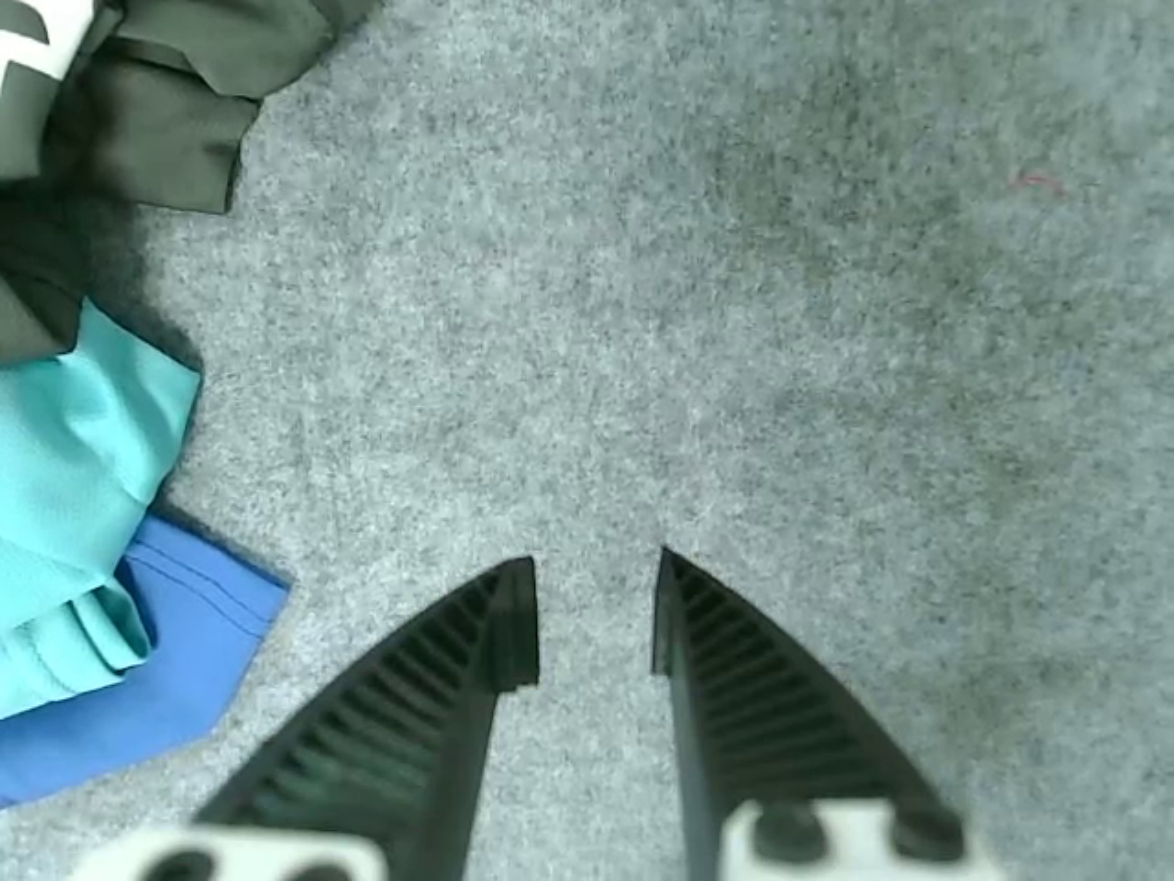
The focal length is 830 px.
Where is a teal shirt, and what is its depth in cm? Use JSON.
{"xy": [76, 479], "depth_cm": 21.0}
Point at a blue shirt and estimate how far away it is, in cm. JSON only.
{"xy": [147, 681], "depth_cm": 24.6}
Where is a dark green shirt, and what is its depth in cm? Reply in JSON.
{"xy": [177, 90], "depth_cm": 19.9}
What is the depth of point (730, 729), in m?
0.093
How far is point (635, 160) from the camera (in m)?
0.212
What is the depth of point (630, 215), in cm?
21.5
